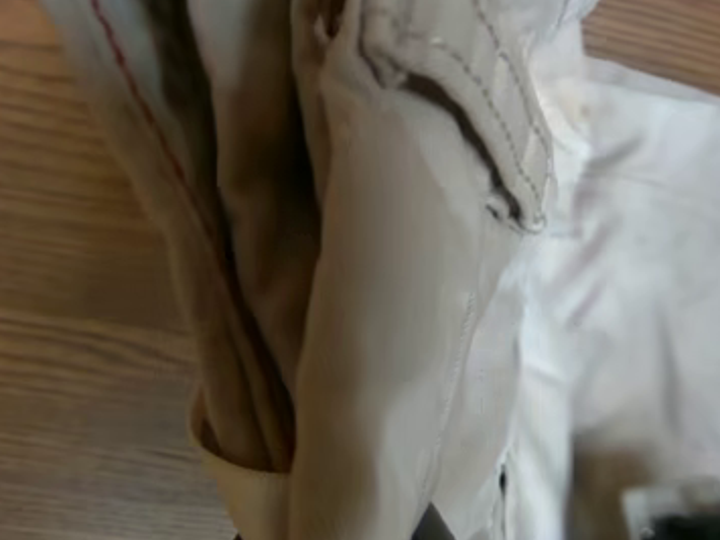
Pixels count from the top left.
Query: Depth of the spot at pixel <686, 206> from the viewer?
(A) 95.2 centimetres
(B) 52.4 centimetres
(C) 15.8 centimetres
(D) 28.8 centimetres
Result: (D)
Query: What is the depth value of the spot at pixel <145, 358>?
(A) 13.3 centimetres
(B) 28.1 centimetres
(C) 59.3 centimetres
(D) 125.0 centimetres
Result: (B)
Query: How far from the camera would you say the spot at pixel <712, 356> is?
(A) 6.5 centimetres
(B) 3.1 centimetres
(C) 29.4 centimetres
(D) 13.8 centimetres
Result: (C)
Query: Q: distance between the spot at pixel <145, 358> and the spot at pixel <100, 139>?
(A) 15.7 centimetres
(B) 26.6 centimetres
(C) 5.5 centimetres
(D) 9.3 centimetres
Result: (D)
